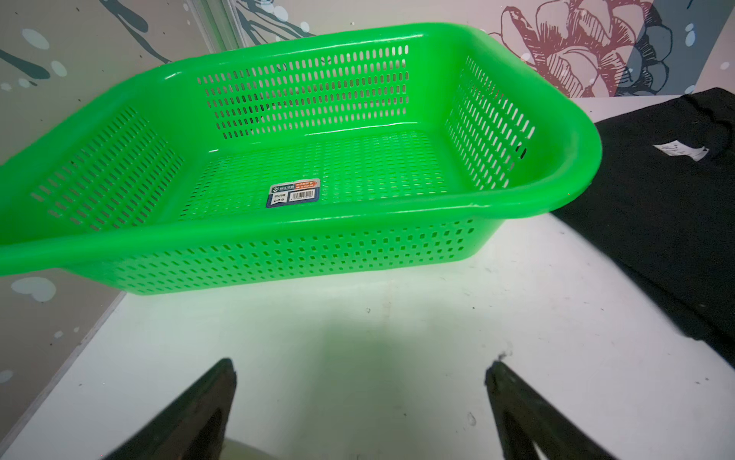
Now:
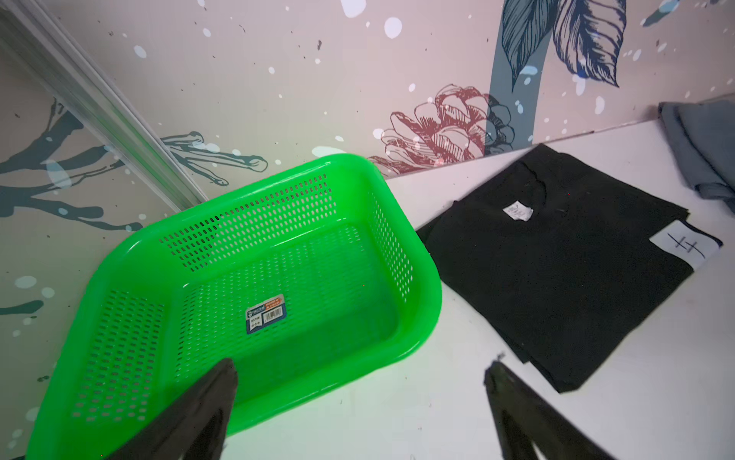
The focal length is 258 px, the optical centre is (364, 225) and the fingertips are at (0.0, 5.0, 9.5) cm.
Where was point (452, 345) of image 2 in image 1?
[556, 288]
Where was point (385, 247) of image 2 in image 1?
[472, 140]
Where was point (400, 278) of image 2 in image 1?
[492, 172]
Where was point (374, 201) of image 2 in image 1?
[472, 72]
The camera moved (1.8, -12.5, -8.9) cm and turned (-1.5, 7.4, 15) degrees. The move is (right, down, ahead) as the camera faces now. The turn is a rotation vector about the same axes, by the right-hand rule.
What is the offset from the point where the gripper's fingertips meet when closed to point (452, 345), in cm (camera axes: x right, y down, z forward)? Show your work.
Same point in image 1: (556, 288)
Lens distortion: small
Corrected for the turn = (556, 288) rotated by (1.5, -7.4, -15) degrees = (516, 233)
Disparity in y = 233 - 345 = -112 px
Pixels from centre = 233 - 225 = 8 px
Depth = (focal length · move down - pixels from centre · move ahead) / disparity = (258 · (-12.5) - 8 · (-8.9)) / (-112) = (-3225 - (-71.2)) / (-112) = -3153.8 / (-112) = 28.2 cm
Right of the camera ≈ 9.7 cm
Down from the camera ≈ 12.3 cm
Offset = (right, down, depth) - fingertips = (9.7, 12.3, 28.2) - (0.0, 5.0, 9.5) = (9.7, 7.3, 18.7) cm
Between the fingers? no
